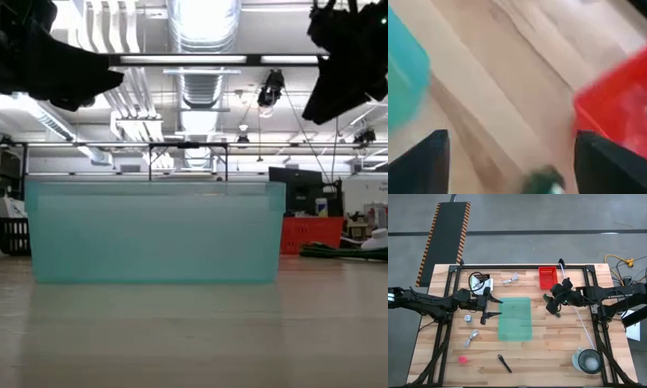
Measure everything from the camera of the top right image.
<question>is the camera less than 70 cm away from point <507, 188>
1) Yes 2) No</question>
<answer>1</answer>
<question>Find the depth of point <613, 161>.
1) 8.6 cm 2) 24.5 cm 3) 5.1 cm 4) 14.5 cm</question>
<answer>1</answer>
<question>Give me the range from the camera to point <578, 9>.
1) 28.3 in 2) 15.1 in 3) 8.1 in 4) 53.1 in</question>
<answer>2</answer>
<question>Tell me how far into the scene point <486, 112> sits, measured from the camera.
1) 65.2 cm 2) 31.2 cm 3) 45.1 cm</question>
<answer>2</answer>
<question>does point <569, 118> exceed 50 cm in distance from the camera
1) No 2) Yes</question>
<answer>1</answer>
